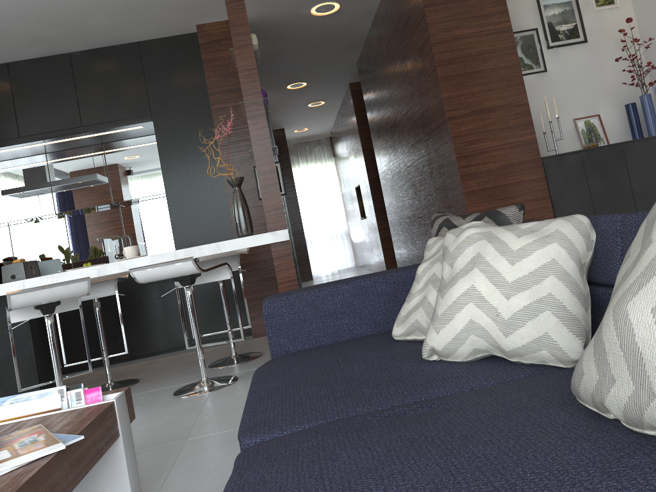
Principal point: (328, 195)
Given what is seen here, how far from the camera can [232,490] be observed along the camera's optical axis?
37.9 inches

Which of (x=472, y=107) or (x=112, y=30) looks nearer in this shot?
(x=472, y=107)

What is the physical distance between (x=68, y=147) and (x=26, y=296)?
2.56 meters

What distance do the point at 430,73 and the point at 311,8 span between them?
1.42 meters

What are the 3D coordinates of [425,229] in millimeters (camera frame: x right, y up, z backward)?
(820, -287, -4749)

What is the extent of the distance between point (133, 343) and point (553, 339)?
12.9ft

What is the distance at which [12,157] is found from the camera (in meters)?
4.92

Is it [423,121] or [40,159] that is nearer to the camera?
[423,121]

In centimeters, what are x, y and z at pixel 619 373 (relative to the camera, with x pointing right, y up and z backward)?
(42, -25, -81)

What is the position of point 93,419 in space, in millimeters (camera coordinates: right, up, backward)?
(-598, -573, -1445)

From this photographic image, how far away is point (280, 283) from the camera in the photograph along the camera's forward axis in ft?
10.2

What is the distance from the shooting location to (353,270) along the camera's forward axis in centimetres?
967

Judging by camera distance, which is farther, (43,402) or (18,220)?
(18,220)

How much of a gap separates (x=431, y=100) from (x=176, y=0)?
6.47 feet

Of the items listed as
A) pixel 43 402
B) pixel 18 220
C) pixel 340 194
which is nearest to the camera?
pixel 43 402

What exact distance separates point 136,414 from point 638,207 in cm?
328

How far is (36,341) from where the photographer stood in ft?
10.5

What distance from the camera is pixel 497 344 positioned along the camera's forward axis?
132cm

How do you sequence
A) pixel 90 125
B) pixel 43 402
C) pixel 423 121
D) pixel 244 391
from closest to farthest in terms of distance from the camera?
pixel 43 402 < pixel 244 391 < pixel 423 121 < pixel 90 125

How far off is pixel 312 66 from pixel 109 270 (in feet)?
12.8

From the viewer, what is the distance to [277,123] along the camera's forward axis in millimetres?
8987

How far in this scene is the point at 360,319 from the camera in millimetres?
2072

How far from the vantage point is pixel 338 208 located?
10.7m
